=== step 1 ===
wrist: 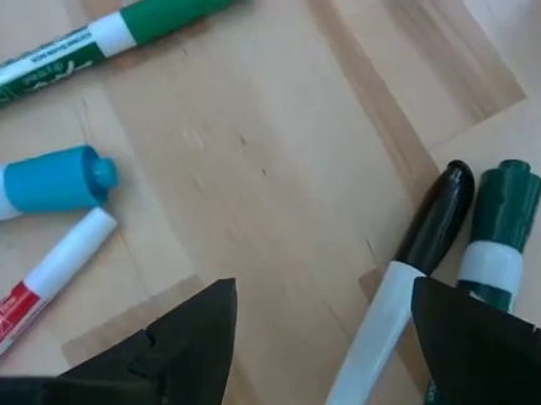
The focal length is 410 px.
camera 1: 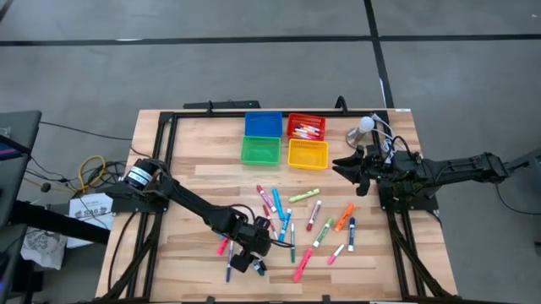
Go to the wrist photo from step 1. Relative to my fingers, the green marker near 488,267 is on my right.
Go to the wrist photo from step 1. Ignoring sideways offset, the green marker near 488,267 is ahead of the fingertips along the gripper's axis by 1 centimeter.
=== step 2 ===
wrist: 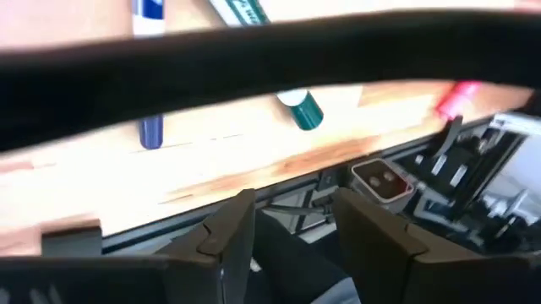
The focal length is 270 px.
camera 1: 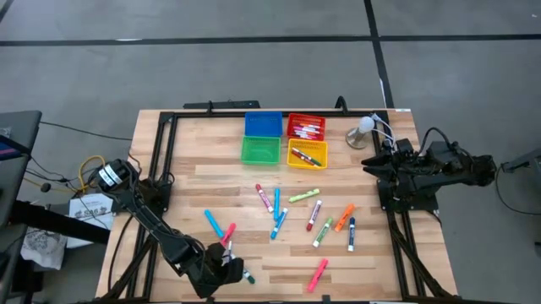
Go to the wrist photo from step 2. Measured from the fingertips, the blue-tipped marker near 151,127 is 7 centimeters away.
